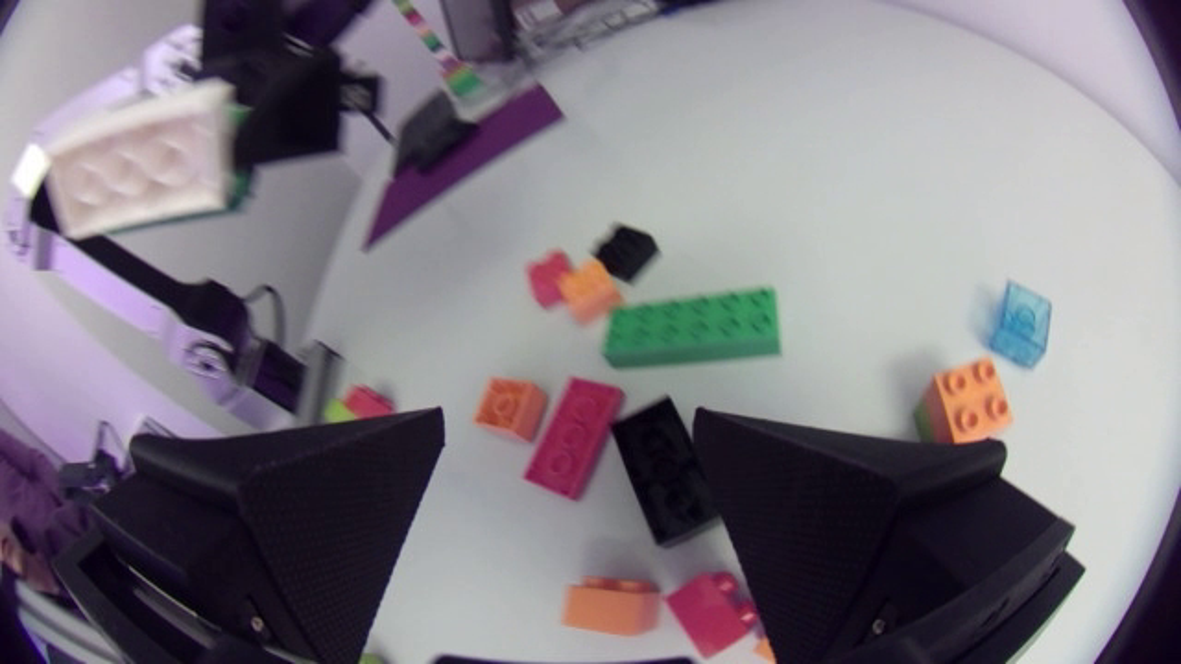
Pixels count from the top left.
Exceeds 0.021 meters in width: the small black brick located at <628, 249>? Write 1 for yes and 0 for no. 1
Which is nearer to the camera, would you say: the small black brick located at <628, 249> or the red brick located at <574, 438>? That would be the red brick.
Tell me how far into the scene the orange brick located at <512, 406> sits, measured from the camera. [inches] The camera is 9.2 inches from the orange brick located at <512, 406>.
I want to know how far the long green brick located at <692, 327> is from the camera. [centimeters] Roughly 20.8 centimeters from the viewpoint.
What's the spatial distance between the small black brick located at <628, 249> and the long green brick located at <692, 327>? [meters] approx 0.081 meters
